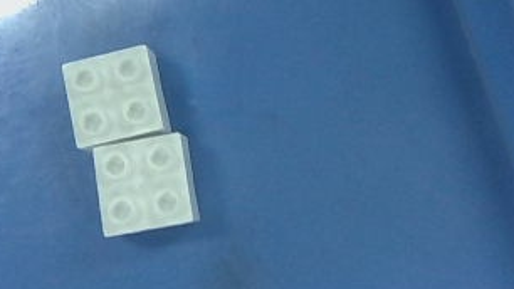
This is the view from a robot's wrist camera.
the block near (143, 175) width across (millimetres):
33
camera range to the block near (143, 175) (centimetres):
27.3
